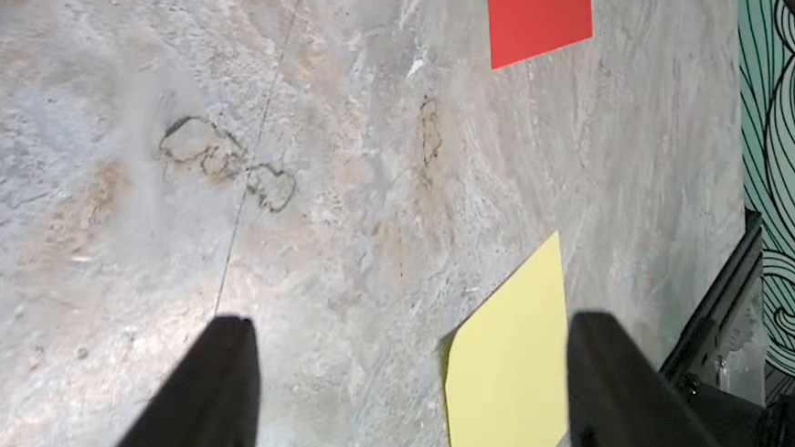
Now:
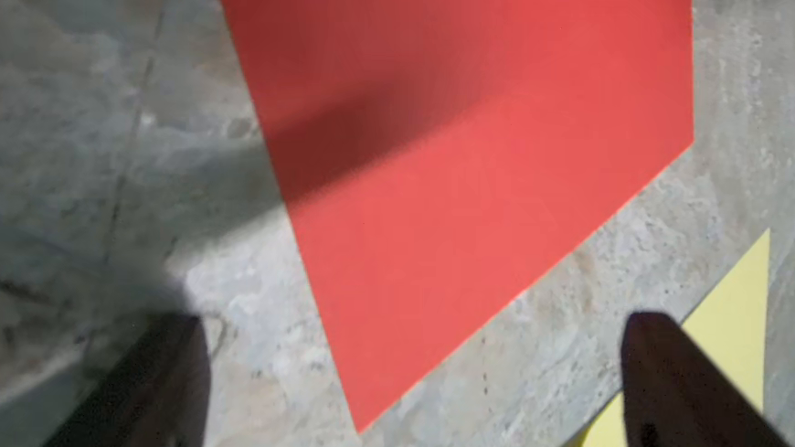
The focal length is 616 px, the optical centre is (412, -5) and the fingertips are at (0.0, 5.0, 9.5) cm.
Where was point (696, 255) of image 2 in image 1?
[513, 232]
